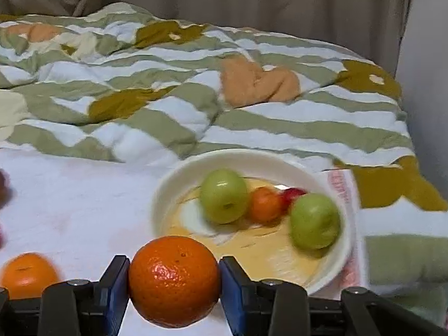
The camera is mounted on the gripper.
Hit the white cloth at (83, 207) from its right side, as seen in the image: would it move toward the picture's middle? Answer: No
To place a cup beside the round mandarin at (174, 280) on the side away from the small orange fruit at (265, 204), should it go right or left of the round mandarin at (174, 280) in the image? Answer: Left
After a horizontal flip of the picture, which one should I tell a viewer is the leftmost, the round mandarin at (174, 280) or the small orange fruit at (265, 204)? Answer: The small orange fruit
